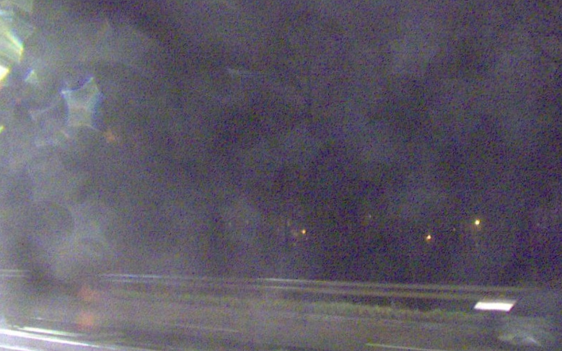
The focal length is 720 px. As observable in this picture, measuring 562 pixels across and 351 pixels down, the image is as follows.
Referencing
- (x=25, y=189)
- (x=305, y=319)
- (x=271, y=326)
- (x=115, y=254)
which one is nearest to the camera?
(x=271, y=326)

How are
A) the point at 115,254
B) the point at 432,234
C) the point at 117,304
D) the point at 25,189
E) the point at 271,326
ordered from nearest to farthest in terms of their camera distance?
the point at 271,326, the point at 117,304, the point at 115,254, the point at 25,189, the point at 432,234

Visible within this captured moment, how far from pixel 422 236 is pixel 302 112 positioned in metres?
18.6

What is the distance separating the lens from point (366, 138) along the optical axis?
39294mm

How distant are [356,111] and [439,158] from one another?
208 inches

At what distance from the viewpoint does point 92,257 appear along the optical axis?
3287 cm

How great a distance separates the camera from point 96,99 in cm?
5249

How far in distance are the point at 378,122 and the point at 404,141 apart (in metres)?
2.49

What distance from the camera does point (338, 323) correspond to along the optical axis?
53.6ft

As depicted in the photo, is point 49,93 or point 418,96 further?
point 49,93

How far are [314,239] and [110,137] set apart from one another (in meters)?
15.9

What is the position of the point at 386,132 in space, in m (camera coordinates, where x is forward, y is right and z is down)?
(36.67, 5.36, -2.06)

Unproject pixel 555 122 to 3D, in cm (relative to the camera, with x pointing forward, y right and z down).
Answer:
(2628, 1000, -187)

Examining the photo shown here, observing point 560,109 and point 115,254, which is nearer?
point 560,109

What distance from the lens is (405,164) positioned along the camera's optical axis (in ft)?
124

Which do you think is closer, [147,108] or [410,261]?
[410,261]

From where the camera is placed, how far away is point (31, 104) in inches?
2970

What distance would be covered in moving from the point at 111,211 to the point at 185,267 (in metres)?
7.21

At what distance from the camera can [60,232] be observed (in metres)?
36.8

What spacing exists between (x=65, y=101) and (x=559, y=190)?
148 feet

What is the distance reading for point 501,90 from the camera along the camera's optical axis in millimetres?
28064

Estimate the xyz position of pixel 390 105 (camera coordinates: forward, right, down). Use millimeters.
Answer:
(35186, 5308, -3249)

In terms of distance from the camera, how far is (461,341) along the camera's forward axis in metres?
11.8
